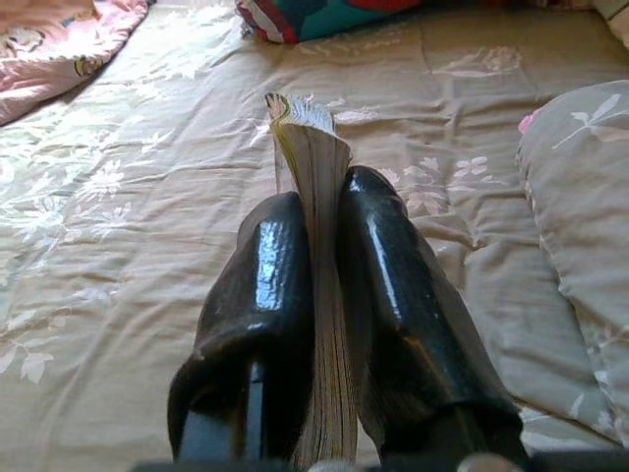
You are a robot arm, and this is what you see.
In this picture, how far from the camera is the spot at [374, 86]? 65.9 centimetres
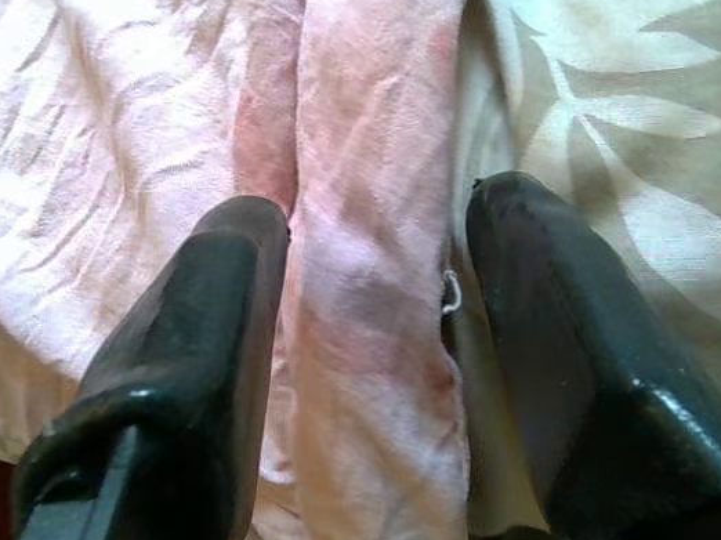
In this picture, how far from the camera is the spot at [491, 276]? 9.4 centimetres
